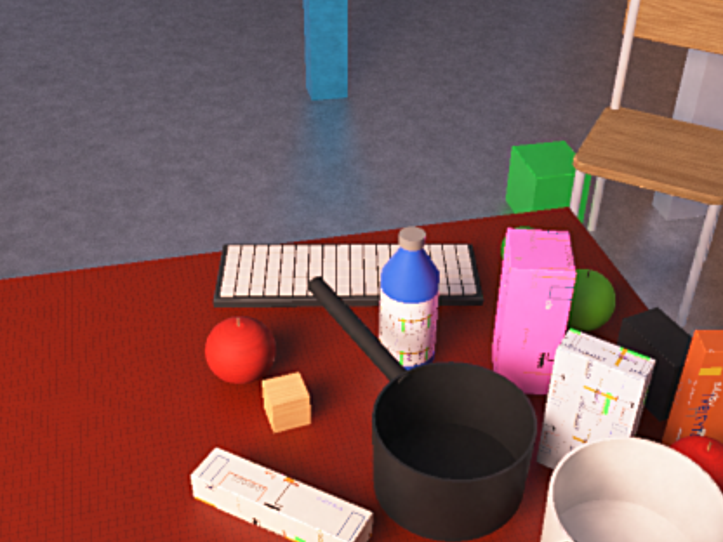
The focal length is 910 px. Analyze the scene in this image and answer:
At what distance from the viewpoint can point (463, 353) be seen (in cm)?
114.7

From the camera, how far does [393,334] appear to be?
1084 mm

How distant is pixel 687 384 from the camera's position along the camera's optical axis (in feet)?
3.076

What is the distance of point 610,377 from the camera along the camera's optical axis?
2.892ft

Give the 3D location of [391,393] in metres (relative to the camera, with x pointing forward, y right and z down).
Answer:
(0.977, 0.033, 0.133)

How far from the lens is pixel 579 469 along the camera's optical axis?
0.912 metres

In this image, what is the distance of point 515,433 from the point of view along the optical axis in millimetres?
987

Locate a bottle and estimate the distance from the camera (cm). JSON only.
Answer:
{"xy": [409, 301], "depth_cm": 104.7}

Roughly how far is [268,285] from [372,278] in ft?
0.460

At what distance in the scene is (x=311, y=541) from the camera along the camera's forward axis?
0.903 metres

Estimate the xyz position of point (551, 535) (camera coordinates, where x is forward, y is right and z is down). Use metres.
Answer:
(0.837, 0.179, 0.249)

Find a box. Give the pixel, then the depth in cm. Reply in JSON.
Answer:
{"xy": [284, 506], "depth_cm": 91.0}

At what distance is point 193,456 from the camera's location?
1.012 metres

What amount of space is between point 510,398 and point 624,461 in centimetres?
13.8
